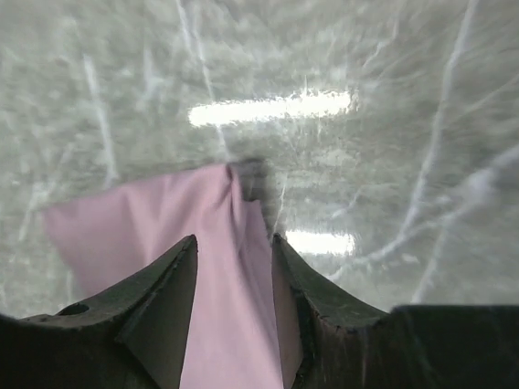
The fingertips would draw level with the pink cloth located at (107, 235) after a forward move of 99 mm.
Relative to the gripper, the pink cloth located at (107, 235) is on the left.
